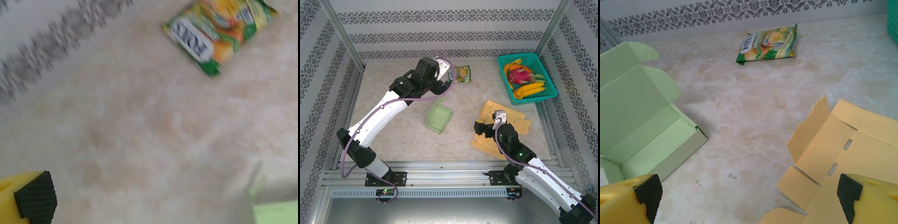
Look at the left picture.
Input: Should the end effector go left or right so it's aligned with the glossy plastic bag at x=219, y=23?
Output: right
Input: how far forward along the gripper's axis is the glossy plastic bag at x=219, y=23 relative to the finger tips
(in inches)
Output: 16.1 inches
